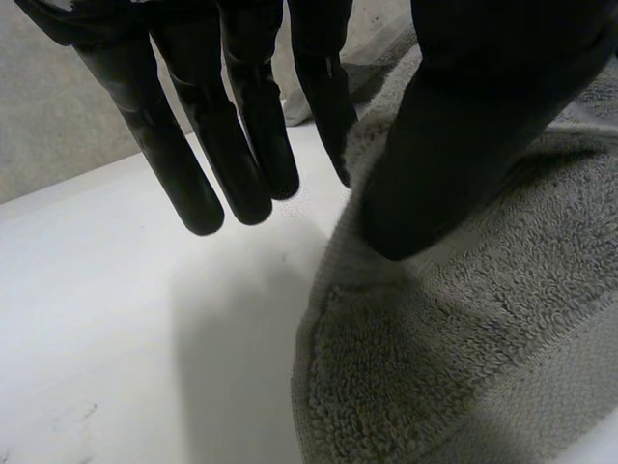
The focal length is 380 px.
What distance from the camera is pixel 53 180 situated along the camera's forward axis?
613 millimetres

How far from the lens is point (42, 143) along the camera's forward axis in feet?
1.928

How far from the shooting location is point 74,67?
0.564m

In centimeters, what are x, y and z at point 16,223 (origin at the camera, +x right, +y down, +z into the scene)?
(-38.1, -1.5, 48.8)

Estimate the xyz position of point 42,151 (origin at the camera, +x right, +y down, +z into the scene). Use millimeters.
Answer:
(-421, -132, 592)

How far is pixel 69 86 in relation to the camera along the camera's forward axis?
57.1 centimetres

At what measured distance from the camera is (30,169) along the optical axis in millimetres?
596

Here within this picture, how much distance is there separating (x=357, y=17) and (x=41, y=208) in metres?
0.593

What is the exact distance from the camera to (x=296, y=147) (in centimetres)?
41.1

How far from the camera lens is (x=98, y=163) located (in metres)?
0.625

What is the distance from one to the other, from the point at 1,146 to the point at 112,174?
187 mm

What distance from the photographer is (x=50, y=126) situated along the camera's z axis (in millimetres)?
583

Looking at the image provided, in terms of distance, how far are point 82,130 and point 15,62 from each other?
11.6 cm

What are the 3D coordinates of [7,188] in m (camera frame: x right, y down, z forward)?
(-0.480, -0.073, 0.596)

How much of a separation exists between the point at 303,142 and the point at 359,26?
15.37 inches

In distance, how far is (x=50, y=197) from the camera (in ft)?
1.795
